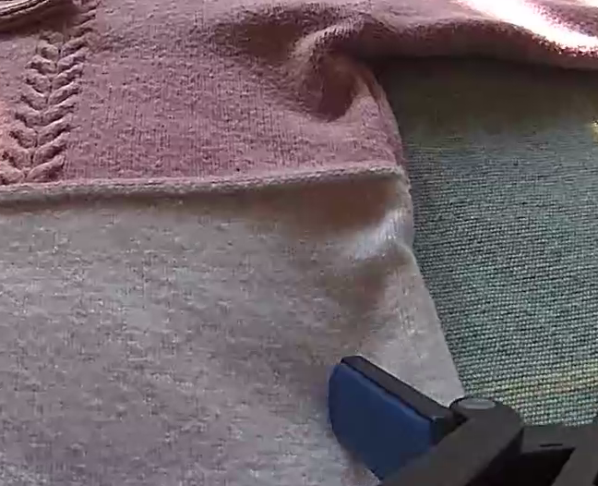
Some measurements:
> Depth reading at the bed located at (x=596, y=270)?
Its depth is about 19.2 cm.
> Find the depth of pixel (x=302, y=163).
Its depth is about 20.3 cm.
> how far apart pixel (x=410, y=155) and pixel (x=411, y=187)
1.5 cm or so.
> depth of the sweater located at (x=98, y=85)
Approximately 22.8 cm.
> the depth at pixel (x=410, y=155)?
About 22.2 cm from the camera.
